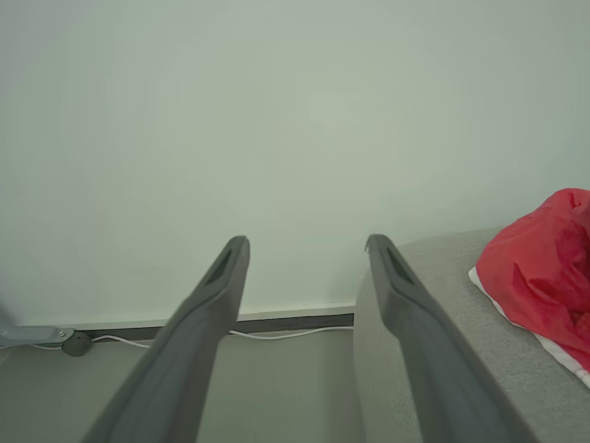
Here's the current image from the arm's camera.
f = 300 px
Relative to the camera, the spot at (493, 96) sits at a depth of 44 centimeters.
The scene depth at the spot at (456, 265) is 32 centimeters.
Of the spot at (157, 263) and the spot at (368, 189), the lower depth value goes to the spot at (368, 189).
Along the camera's viewing axis, the spot at (264, 390) is 55 centimeters out.
Of the two, the spot at (47, 331) and the spot at (295, 199), the farther is the spot at (47, 331).
The Euclidean distance from the spot at (264, 390) to the spot at (456, 265) measures 42 centimeters.
